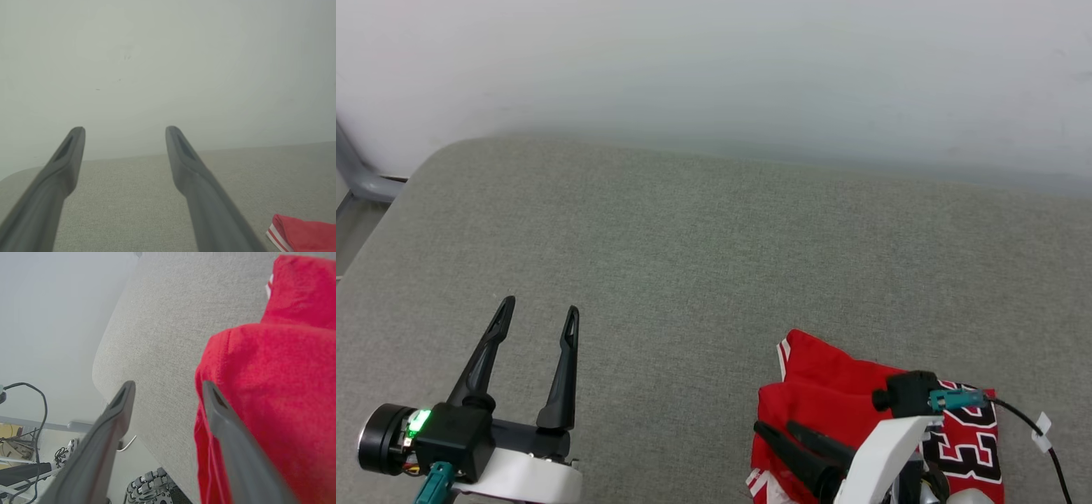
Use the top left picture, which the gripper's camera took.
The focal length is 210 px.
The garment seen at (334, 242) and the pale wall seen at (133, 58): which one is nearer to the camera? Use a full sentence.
Between the garment seen at (334, 242) and the pale wall seen at (133, 58), the lens is nearest to the garment.
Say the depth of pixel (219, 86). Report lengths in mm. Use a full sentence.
Measured from the camera, pixel (219, 86) is 699mm away.
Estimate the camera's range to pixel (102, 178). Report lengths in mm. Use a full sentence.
Looking through the camera, pixel (102, 178) is about 438mm away.
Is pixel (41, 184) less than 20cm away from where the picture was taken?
Yep.
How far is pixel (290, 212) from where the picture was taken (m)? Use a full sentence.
From the viewpoint of this photo, pixel (290, 212) is 0.34m away.
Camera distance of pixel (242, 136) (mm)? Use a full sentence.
Looking through the camera, pixel (242, 136) is about 781mm away.
